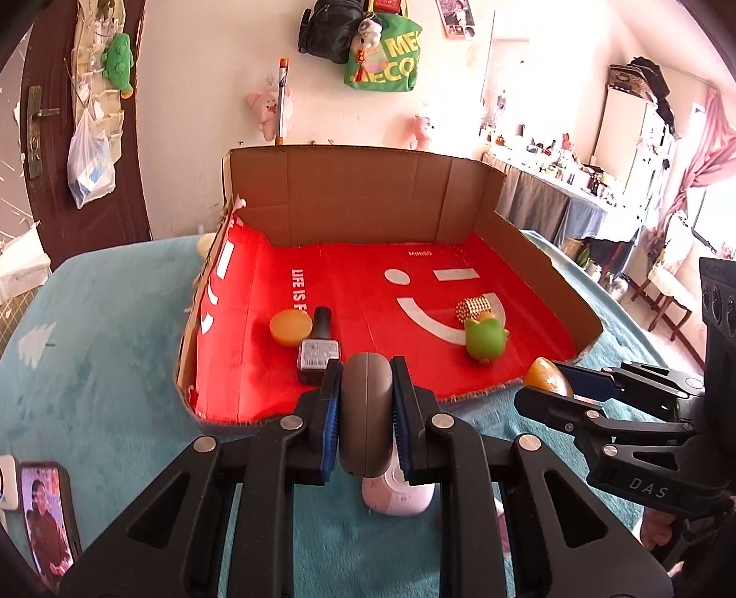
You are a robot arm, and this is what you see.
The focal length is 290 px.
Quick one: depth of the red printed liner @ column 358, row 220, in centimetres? 37.2 cm
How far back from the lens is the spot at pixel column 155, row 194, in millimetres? 1060 mm
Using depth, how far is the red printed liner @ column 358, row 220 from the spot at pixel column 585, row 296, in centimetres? 40.4 cm
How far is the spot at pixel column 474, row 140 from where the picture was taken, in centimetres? 138.5 cm
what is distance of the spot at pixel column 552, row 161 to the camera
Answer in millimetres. 1388 mm
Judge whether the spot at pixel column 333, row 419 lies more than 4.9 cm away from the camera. yes
